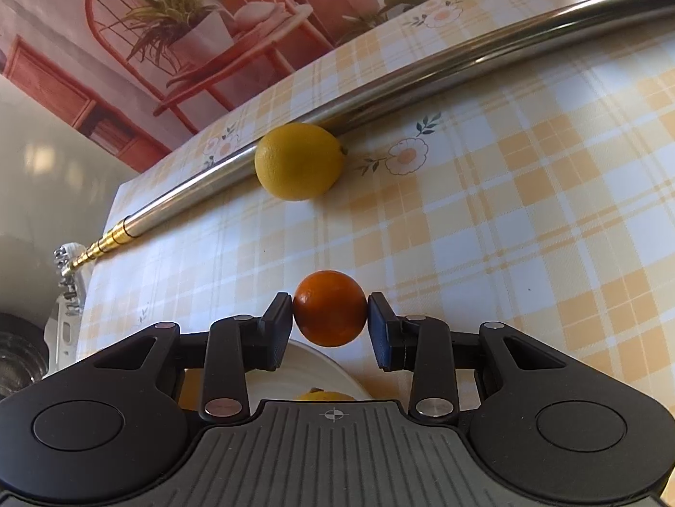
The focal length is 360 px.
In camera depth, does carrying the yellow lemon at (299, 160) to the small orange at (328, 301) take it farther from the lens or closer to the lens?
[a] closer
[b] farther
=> a
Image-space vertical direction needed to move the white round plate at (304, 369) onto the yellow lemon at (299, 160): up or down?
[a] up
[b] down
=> a
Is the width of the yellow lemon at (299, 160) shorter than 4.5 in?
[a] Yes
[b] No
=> a
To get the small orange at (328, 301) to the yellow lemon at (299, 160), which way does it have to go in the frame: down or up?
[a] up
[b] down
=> a
